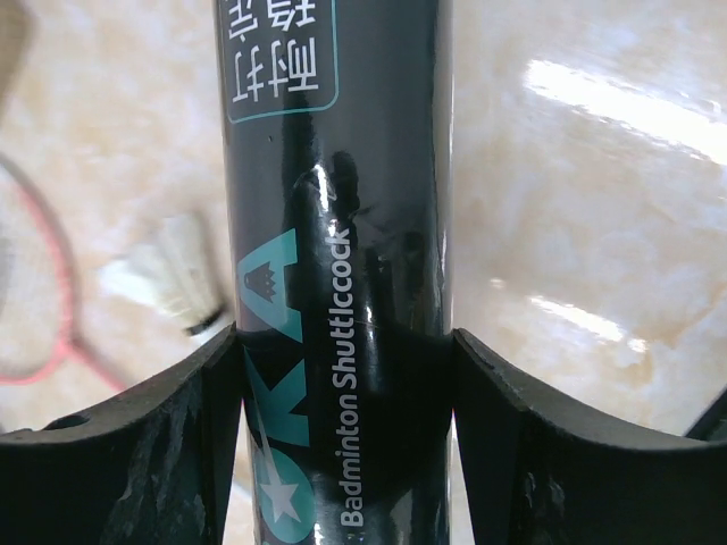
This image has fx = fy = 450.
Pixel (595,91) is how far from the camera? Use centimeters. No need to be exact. 20 centimeters.
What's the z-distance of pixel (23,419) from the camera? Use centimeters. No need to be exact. 40 centimeters.
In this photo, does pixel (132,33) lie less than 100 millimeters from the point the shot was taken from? Nope.
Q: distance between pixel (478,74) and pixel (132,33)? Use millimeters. 205 millimeters.
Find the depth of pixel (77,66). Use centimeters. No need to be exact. 28 centimeters.
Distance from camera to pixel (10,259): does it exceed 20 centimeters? Yep.
